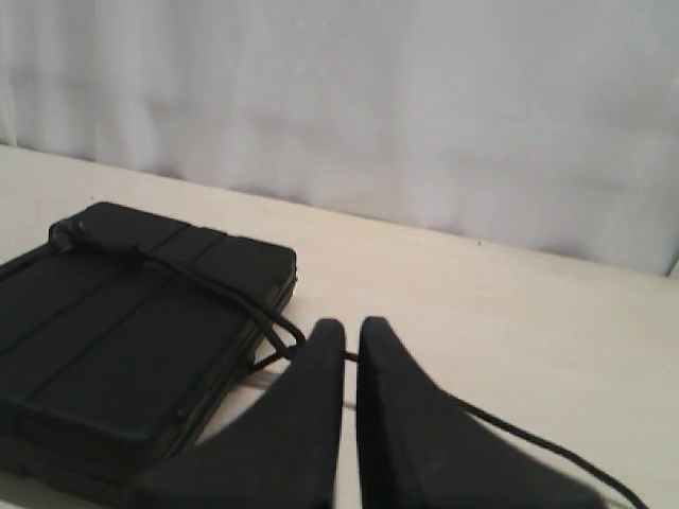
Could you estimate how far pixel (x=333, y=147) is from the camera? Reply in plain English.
Looking through the camera, pixel (x=333, y=147) is about 0.697 meters away.
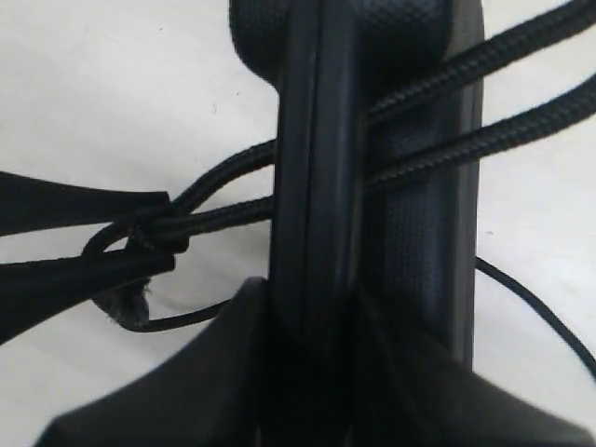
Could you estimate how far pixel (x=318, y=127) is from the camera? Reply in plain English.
Looking through the camera, pixel (x=318, y=127) is about 0.101 meters away.
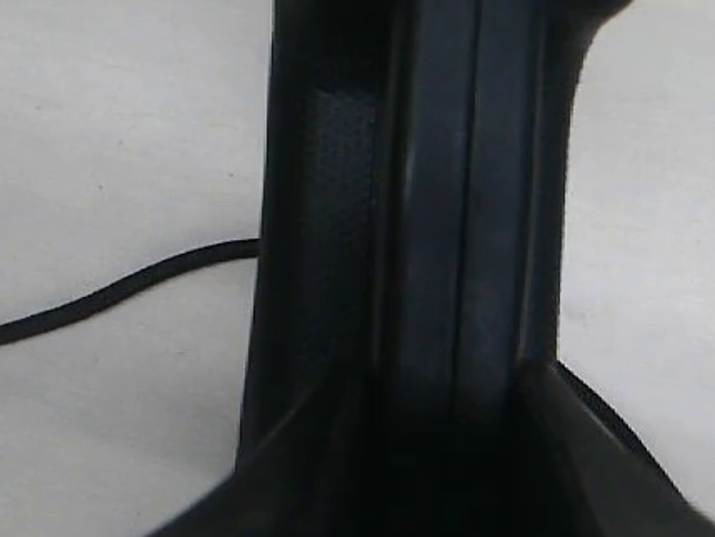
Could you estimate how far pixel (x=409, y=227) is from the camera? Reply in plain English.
Looking through the camera, pixel (x=409, y=227) is about 0.109 meters away.
